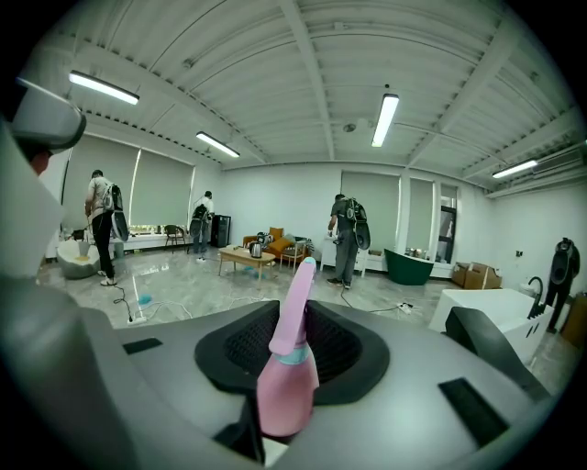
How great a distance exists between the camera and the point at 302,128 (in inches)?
91.22

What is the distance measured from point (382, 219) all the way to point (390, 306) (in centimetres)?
221.5

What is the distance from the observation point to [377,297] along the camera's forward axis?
1928 mm

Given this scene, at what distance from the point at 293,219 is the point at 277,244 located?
91.4 cm

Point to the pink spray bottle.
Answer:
(286, 376)

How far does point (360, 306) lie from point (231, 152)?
378.1 cm

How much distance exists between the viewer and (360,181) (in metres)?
3.223

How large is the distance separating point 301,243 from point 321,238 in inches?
36.29

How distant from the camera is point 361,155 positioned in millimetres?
2871

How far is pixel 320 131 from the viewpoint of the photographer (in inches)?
92.32

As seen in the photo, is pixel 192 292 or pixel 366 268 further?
pixel 366 268

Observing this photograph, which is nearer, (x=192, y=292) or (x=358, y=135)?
(x=192, y=292)

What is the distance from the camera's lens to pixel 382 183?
10.045 ft

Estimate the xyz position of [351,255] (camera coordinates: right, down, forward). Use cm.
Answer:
(97.3, 36.6, 218.8)

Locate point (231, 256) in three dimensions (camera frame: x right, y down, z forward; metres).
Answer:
(-0.945, 0.352, 2.012)

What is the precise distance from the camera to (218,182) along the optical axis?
4328mm

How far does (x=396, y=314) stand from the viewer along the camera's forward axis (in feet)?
4.757
